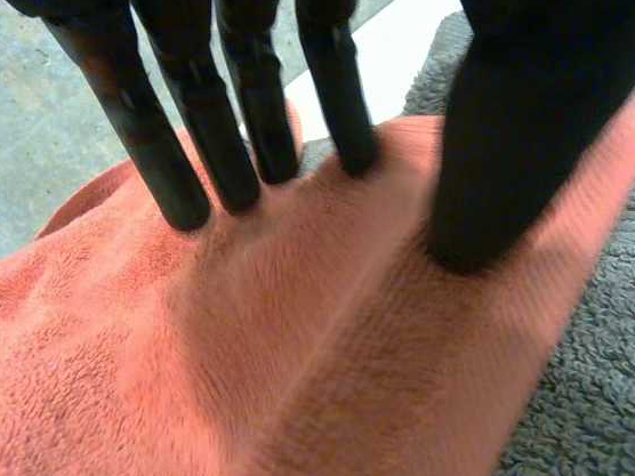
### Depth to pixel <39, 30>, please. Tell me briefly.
0.427 m from the camera.

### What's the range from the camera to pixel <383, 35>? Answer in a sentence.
Pixel <383, 35> sits about 0.444 m away.

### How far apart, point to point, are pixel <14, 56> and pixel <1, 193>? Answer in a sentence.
I'd say 0.132 m.

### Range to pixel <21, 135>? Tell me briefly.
Somewhere near 0.438 m.

